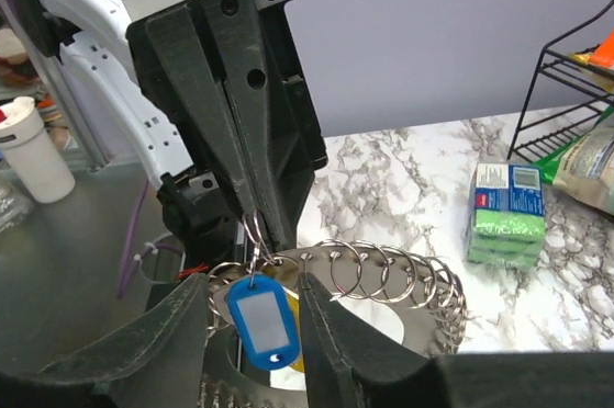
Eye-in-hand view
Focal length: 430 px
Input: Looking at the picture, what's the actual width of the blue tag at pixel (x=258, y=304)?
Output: 0.8 inches.
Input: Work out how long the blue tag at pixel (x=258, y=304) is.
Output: 1.4 inches.
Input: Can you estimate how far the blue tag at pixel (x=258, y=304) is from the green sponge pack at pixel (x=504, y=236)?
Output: 16.7 inches.
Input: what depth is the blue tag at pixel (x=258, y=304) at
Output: 6.2 inches.
